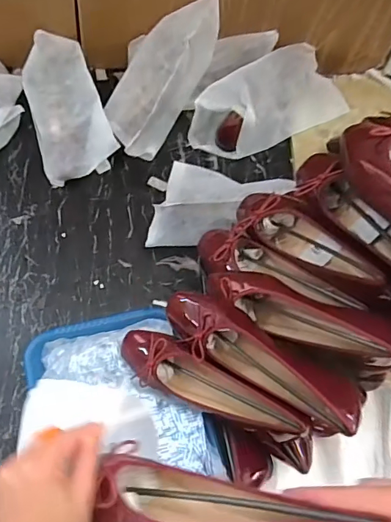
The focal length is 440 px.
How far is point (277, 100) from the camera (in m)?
0.801
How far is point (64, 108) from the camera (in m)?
0.820
